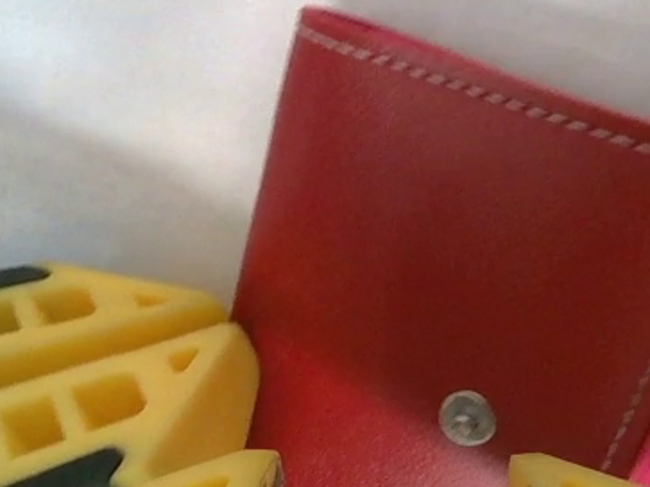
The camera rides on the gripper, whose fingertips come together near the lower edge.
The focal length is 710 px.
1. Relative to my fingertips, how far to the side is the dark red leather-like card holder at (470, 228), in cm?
right: 1.1
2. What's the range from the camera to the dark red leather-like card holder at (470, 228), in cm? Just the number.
10.5
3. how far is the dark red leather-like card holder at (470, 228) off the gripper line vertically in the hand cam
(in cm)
up: 2.6
